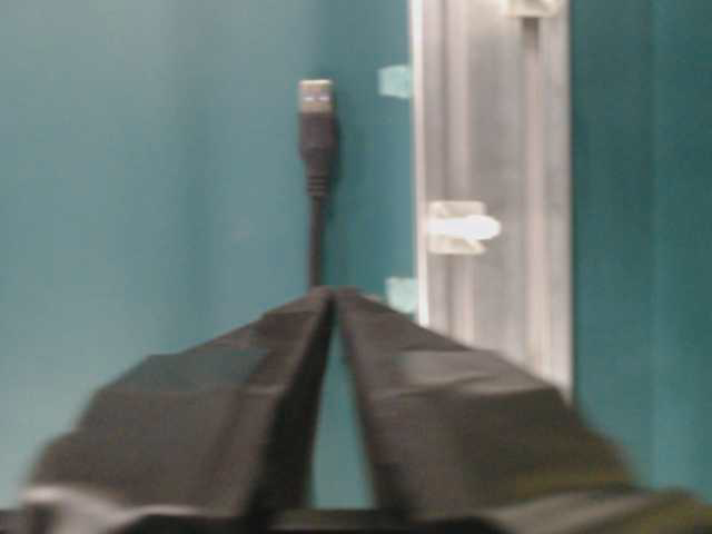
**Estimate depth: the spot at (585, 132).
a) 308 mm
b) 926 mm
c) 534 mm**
a)

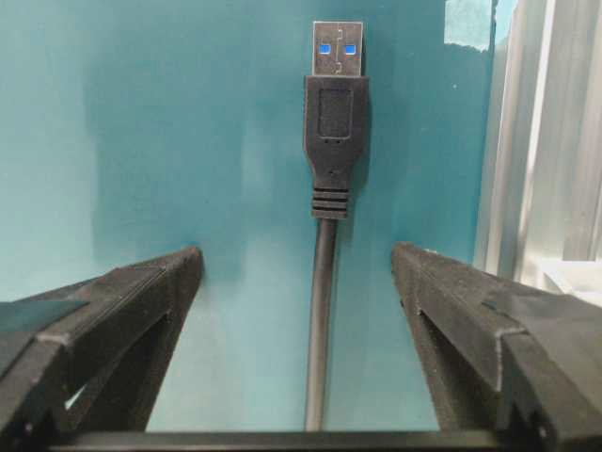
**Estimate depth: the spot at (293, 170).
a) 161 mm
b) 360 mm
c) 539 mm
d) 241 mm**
a)

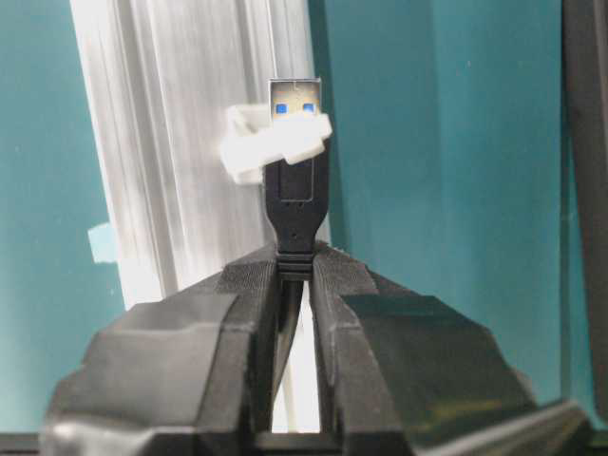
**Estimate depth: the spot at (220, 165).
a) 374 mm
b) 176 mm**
b)

